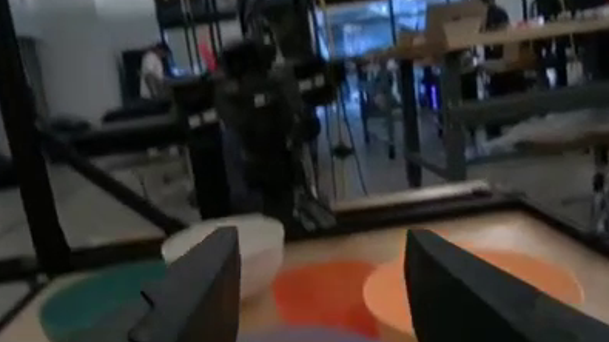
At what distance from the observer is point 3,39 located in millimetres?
654

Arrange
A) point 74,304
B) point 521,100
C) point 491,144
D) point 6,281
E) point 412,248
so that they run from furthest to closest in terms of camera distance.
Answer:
point 491,144, point 521,100, point 6,281, point 74,304, point 412,248

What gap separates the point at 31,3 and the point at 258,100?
16.417ft

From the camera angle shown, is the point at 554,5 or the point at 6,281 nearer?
the point at 6,281

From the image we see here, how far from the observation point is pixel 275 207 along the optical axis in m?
0.78

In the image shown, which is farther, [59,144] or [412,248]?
[59,144]

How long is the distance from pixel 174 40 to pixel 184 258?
5.03 m

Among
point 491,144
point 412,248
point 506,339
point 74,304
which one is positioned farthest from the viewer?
point 491,144

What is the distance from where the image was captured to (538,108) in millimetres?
2273

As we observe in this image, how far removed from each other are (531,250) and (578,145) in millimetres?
2196

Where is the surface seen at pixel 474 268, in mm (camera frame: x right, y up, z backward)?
(27, -16, -84)

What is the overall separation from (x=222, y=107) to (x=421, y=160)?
2281mm

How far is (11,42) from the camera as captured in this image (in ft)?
2.19

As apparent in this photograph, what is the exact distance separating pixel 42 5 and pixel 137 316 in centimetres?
544.9

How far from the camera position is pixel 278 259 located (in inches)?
23.09

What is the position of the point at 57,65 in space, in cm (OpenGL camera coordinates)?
(-242.0, 103.5, -471.6)

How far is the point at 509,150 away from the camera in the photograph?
2.51 metres

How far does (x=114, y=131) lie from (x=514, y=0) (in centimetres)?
496.2

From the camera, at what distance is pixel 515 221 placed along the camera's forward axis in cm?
75.1

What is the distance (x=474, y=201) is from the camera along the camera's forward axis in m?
0.82

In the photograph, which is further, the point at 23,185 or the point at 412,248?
the point at 23,185

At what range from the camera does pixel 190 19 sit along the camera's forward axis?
15.702 feet

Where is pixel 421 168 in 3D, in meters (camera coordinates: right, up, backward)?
(0.649, 0.014, -2.863)
